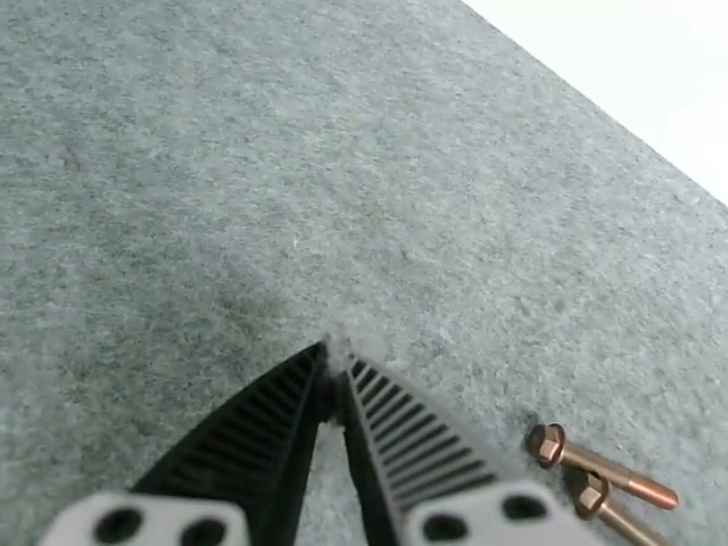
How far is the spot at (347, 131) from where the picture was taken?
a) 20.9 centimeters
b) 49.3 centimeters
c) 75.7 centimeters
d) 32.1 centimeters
d
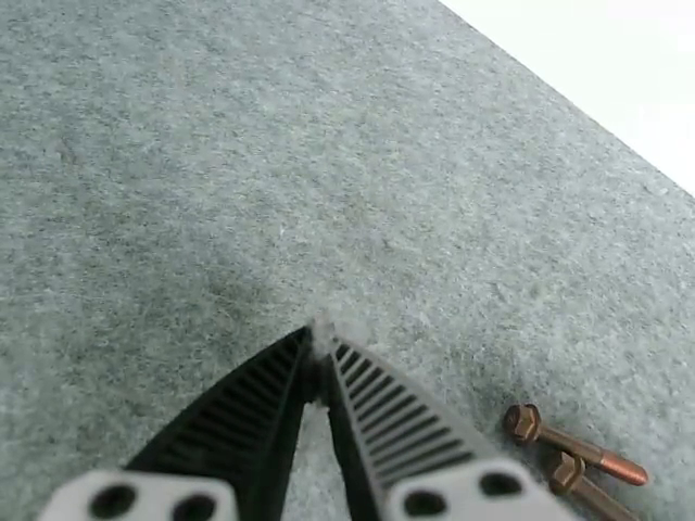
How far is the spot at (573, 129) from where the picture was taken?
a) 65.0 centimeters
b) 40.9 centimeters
b
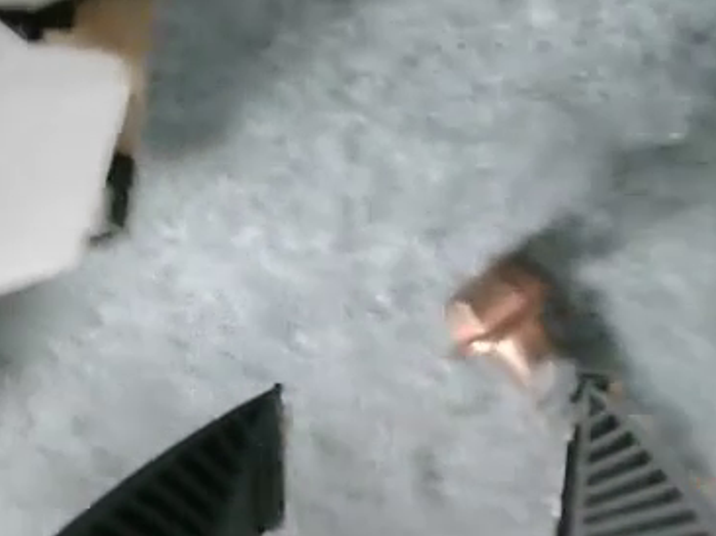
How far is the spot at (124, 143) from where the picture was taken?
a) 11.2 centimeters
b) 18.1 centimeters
b
